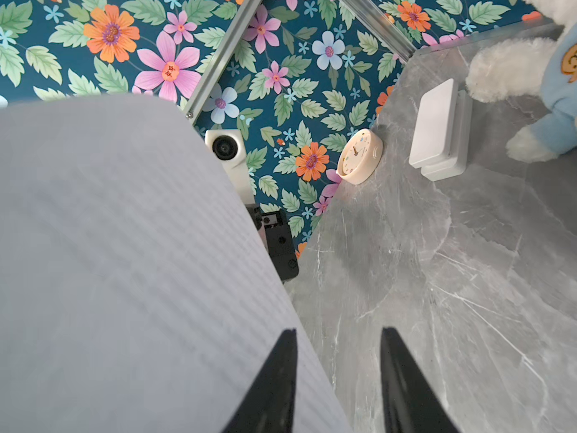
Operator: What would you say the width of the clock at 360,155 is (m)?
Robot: approx. 0.115 m
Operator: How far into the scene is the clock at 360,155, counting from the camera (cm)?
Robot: approx. 64.4 cm
